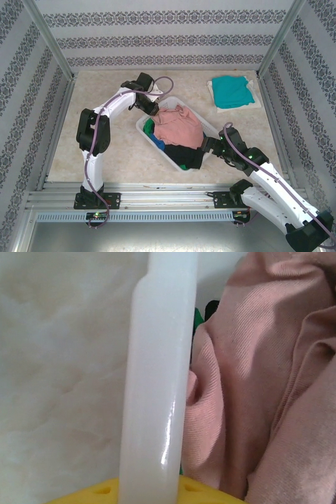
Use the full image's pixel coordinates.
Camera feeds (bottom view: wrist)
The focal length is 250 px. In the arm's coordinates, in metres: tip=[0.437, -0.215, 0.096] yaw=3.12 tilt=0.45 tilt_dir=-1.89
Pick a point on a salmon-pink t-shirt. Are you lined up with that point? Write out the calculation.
Salmon-pink t-shirt: at (272, 392)
Going straight down, the gripper lands at: (128, 446)
Error right in the image ≈ 0.063 m
Error up in the image ≈ 0.037 m
Image right, in the arm's axes = (cos(yaw), sin(yaw)) = (cos(3.12), sin(3.12)) = (-1.000, 0.022)
Image up, in the arm's axes = (-sin(yaw), cos(yaw)) = (-0.022, -1.000)
Move = error right · image right + error up · image up = 0.063 · (-1.000, 0.022) + 0.037 · (-0.022, -1.000) = (-0.064, -0.036) m
Goal = tip + move = (0.437, -0.215) + (-0.064, -0.036) = (0.373, -0.251) m
Distance to move = √((-0.064)² + (-0.036)²) = 0.073 m
Lined up (within 0.02 m)? 0.073 ≥ 0.02, so no
